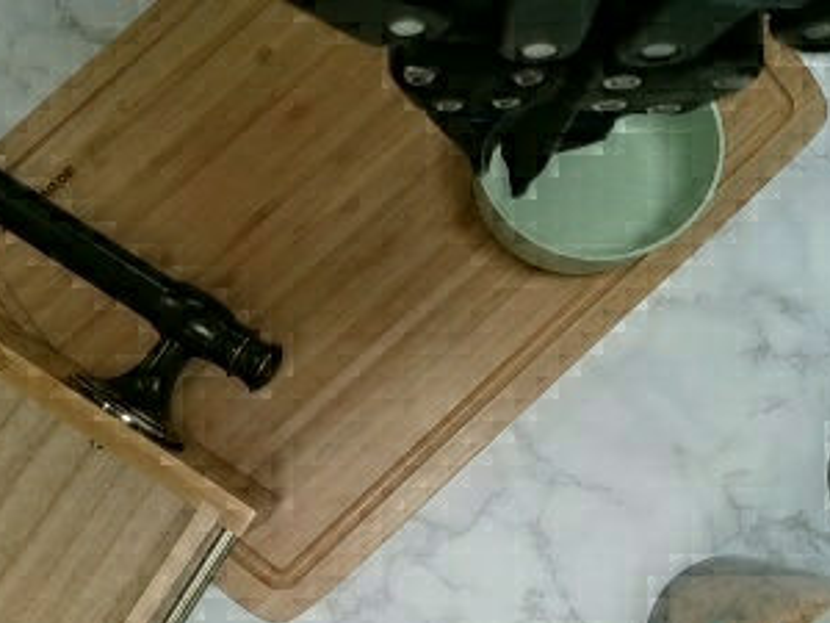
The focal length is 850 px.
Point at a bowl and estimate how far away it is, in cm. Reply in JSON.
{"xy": [626, 195], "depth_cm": 44.1}
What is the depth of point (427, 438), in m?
0.433
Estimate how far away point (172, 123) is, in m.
0.464
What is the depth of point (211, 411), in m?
0.441
